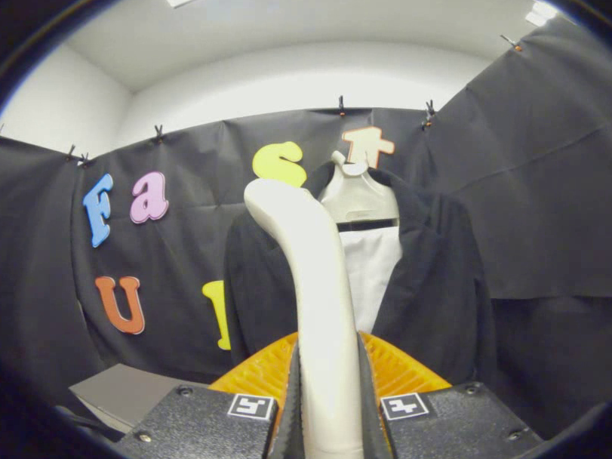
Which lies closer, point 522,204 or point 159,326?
point 522,204

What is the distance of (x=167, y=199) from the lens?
32.84 inches

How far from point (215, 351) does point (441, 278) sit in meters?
0.86

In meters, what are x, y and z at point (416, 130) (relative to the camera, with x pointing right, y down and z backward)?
(0.468, -0.504, -0.896)

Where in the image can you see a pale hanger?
(358, 198)

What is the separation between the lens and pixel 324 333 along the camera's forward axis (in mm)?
107

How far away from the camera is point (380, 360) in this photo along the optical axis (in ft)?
0.32

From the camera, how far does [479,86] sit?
0.46 m

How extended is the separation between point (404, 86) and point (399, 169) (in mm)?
542

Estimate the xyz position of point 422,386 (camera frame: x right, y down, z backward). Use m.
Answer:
(0.045, 0.073, -0.069)

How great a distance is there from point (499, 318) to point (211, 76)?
1685mm

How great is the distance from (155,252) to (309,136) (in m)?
0.78

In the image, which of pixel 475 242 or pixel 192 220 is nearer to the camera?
pixel 475 242

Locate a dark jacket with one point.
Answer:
[433, 284]

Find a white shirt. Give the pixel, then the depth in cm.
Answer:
(373, 266), 32.0 cm

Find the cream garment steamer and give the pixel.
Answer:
(316,300)

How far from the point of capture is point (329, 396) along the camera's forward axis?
85 mm

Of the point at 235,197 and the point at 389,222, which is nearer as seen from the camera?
the point at 389,222

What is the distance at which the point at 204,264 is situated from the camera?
31.73 inches

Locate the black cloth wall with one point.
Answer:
(569, 186)

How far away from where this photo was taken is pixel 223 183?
83.4cm

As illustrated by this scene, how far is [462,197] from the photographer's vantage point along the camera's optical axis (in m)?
0.66
